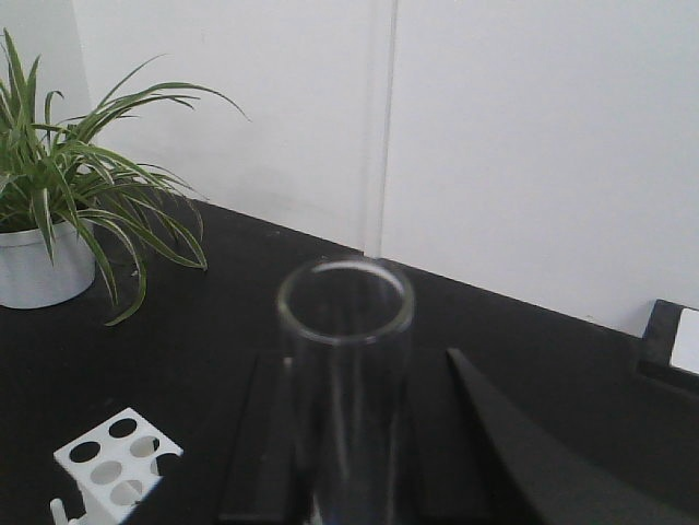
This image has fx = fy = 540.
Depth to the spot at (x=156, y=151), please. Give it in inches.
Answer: 45.8 in
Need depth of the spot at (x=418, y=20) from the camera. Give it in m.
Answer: 0.767 m
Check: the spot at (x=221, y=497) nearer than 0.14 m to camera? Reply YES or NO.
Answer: YES
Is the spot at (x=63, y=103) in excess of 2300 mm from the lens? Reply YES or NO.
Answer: NO
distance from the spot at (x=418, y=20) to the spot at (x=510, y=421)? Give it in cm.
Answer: 76.8 cm
